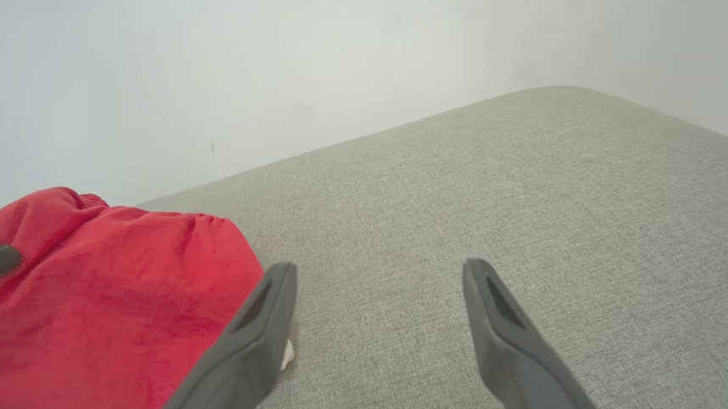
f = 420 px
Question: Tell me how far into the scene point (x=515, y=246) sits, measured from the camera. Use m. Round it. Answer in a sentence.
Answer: Measured from the camera, point (x=515, y=246) is 0.25 m away.

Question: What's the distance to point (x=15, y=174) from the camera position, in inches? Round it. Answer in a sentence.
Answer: Measured from the camera, point (x=15, y=174) is 26 in away.

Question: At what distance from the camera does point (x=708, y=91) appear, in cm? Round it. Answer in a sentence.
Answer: Along the camera's viewing axis, point (x=708, y=91) is 71 cm out.

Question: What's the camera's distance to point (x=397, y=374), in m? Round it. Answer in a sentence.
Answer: The camera is separated from point (x=397, y=374) by 0.19 m.

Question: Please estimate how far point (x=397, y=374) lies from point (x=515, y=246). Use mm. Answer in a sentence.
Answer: The distance from point (x=397, y=374) to point (x=515, y=246) is 110 mm.

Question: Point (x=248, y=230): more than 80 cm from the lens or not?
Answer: No.

